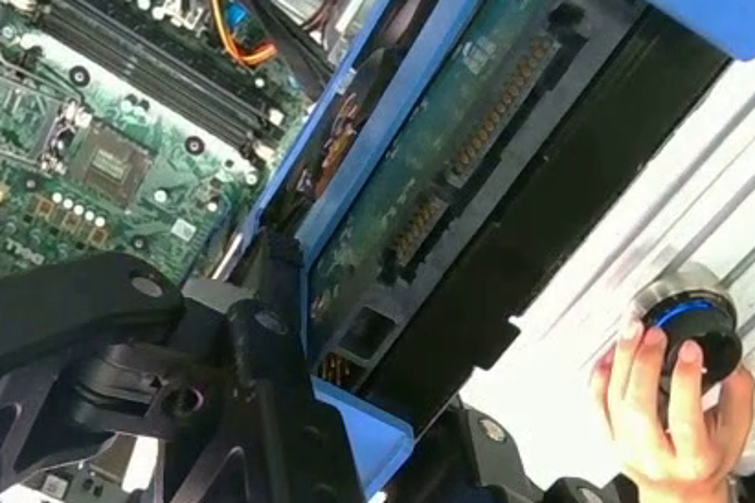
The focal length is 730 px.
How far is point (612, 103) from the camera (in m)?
0.094
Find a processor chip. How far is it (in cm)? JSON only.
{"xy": [109, 164], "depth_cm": 43.9}
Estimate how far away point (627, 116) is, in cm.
9.5
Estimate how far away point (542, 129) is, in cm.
9.8
